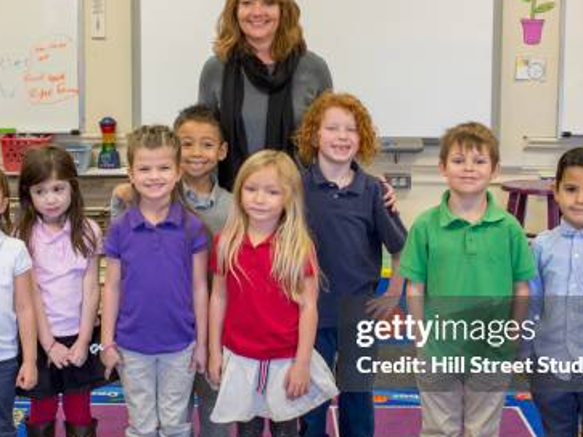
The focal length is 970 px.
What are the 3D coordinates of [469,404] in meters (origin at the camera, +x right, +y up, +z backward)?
(0.43, -0.45, -2.38)

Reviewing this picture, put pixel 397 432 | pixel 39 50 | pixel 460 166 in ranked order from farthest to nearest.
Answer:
pixel 39 50 > pixel 397 432 > pixel 460 166

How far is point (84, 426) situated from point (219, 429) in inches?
14.1

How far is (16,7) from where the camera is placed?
4.28m

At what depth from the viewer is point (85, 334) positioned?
2.48 m

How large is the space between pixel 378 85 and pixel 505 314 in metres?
2.15

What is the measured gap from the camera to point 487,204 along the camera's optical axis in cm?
238

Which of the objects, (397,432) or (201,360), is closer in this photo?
(201,360)

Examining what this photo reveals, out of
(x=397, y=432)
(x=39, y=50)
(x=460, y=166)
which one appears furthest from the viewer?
(x=39, y=50)

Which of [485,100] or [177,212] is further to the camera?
[485,100]

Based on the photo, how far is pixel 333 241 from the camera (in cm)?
252

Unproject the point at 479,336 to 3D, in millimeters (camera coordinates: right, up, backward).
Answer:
(451, -284, -2361)

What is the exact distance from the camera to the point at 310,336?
2.37 metres

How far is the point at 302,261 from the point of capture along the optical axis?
2344 millimetres

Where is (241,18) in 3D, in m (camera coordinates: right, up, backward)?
(-0.14, 0.56, -2.72)

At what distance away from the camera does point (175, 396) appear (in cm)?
245

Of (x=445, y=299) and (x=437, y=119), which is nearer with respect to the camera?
(x=445, y=299)

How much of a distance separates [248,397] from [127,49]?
2.37 m

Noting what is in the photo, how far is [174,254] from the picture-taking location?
2408 mm

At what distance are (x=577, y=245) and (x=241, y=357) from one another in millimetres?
849

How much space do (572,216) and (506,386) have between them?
0.44 metres

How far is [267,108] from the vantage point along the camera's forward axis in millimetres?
2724

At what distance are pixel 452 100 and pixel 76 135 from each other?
168 cm
